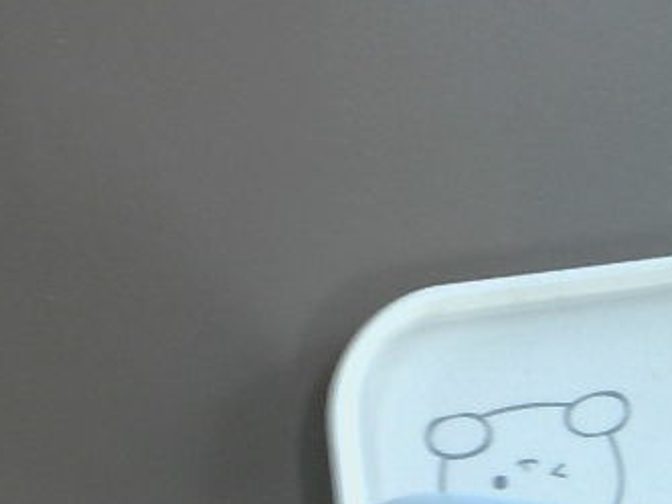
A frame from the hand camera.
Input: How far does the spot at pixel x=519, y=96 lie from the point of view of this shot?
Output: Approx. 282 millimeters.
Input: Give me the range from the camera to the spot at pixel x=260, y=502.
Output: Approx. 253 millimeters.
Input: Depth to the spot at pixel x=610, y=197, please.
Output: Approx. 285 millimeters.
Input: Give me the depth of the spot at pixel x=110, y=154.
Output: Approx. 253 millimeters.
